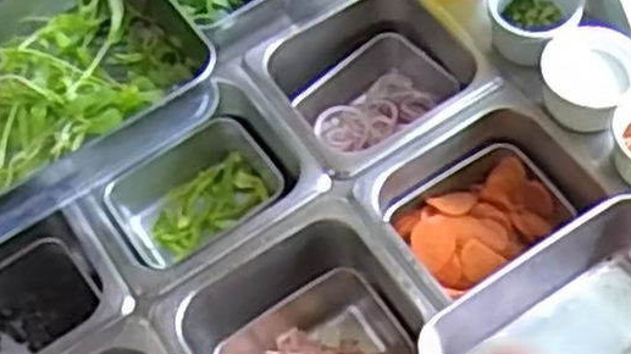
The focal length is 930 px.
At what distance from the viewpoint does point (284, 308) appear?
0.755 meters

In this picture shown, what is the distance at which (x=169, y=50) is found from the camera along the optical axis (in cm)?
81.0

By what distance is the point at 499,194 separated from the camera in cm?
76.6

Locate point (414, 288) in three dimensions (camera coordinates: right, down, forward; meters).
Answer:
(0.073, 0.082, 0.682)

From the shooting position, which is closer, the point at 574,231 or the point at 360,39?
the point at 574,231

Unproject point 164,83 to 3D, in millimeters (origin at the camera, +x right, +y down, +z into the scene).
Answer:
(-127, -79, 793)

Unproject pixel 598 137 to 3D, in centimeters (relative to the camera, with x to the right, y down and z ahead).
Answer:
(22.8, -3.2, 73.6)

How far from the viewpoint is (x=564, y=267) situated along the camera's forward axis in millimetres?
611

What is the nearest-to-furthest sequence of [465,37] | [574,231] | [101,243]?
[574,231]
[101,243]
[465,37]

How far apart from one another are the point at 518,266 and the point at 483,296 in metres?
0.029

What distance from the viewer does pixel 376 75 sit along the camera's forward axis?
0.890m

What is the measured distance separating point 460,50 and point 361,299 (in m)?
0.234

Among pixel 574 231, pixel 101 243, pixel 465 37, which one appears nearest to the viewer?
pixel 574 231

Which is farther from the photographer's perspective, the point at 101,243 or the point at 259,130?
the point at 259,130

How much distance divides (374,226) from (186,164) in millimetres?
229

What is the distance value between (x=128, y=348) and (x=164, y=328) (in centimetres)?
2.9

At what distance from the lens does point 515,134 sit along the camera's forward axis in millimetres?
763

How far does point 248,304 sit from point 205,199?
0.148m

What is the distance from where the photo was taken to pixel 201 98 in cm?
77.8

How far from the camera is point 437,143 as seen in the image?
762mm

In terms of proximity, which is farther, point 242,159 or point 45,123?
point 242,159

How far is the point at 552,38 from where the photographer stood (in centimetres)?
73.3

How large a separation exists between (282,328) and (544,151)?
26.0 cm
